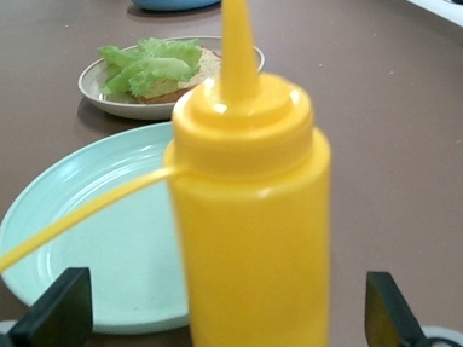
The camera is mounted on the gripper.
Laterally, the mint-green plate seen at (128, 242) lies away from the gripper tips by 7cm left.
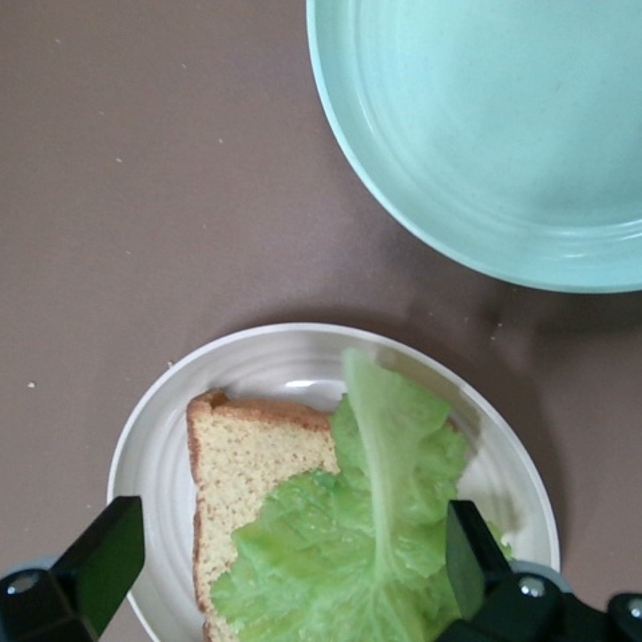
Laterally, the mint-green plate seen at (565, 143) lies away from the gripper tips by 10cm right.
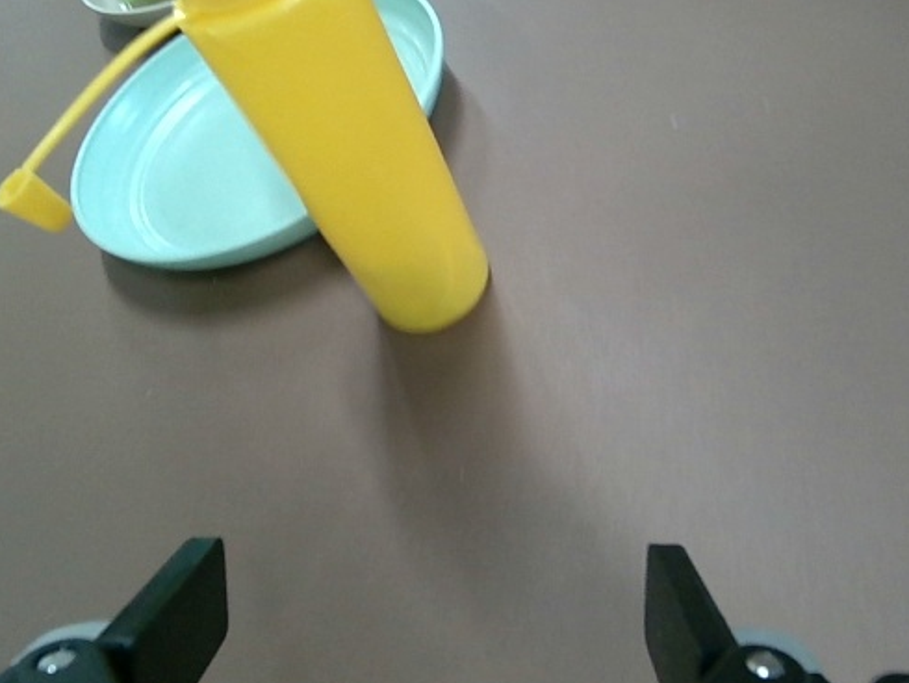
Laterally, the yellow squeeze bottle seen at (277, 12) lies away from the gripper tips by 4cm left.
